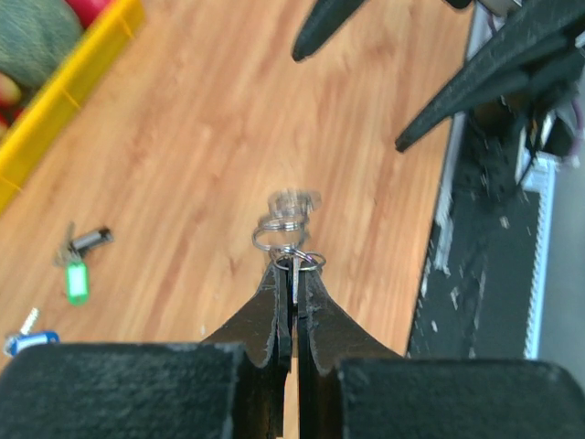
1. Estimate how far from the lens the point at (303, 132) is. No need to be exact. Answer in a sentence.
The distance between the lens and the point at (303, 132) is 20 in.
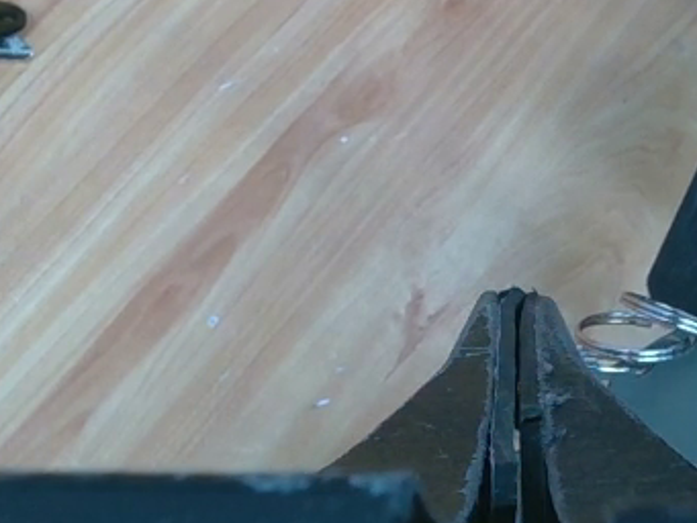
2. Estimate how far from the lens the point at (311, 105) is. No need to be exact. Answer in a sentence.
The distance between the lens and the point at (311, 105) is 11 in.
